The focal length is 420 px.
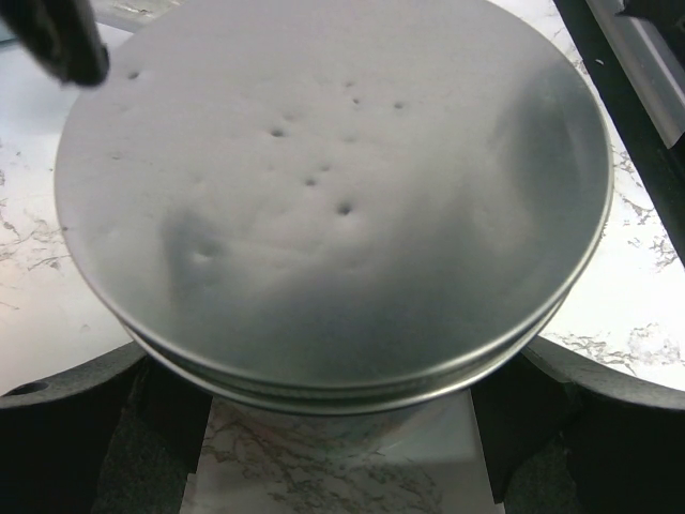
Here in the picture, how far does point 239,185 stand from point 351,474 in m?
0.105

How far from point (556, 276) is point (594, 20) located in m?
0.298

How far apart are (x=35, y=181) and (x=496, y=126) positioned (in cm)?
20.3

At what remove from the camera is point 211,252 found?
5.7 centimetres

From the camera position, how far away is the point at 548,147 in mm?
62

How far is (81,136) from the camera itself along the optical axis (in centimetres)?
6.4

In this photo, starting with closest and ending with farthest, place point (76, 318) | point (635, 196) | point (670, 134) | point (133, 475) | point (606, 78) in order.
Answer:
point (133, 475) → point (76, 318) → point (635, 196) → point (670, 134) → point (606, 78)

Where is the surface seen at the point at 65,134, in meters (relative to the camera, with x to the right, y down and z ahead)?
(-0.044, -0.019, 0.064)

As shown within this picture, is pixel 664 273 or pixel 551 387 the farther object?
pixel 664 273

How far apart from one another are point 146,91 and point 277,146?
0.025 m

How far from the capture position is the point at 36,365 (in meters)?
0.146

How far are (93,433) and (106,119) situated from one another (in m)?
0.051

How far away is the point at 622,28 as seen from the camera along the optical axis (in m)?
0.247

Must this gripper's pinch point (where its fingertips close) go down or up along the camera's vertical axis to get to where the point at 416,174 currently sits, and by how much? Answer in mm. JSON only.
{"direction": "up", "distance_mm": 31}

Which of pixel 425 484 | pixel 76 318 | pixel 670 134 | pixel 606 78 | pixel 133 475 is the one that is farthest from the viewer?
pixel 606 78

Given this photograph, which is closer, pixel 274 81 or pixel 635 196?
pixel 274 81

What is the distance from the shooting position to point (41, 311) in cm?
15.5

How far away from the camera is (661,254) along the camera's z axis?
16.6 centimetres

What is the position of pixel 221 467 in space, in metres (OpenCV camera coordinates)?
(-0.040, 0.065, 0.130)

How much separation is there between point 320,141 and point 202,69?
0.084 feet

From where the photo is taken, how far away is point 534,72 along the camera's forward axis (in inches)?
2.72

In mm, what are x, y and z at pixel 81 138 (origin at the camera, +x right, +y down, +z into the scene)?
(-41, -18, 64)

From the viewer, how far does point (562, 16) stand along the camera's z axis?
26.0cm

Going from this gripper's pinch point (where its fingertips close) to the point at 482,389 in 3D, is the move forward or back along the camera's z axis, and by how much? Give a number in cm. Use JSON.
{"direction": "back", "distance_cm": 2.5}

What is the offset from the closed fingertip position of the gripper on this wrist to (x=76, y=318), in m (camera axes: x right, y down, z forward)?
(-0.099, 0.004, 0.005)

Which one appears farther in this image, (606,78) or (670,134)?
(606,78)

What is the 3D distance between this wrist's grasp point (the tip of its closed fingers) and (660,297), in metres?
0.121
